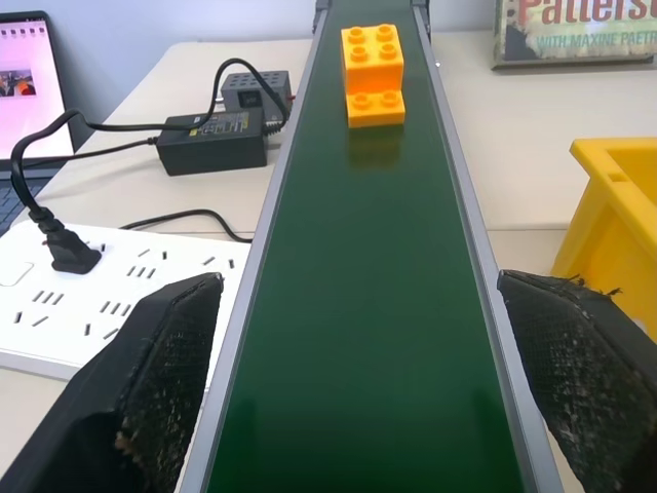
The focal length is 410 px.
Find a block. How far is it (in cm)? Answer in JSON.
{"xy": [373, 62], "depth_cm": 22.4}
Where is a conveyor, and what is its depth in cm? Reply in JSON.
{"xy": [369, 307], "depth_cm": 13.9}
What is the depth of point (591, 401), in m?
0.07
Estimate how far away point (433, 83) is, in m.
0.27
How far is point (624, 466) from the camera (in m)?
0.06
